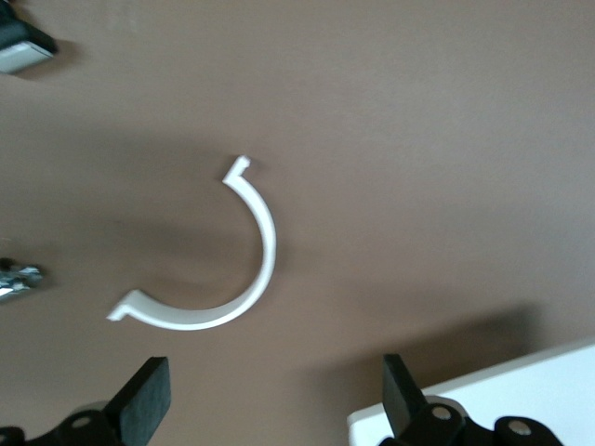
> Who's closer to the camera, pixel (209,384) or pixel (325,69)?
pixel (325,69)
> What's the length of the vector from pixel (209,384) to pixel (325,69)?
0.333 m
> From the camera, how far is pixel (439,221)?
0.349 m
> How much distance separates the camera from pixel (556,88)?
0.321 m
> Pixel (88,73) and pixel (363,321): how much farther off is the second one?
0.080 m
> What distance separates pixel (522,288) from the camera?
0.375 m
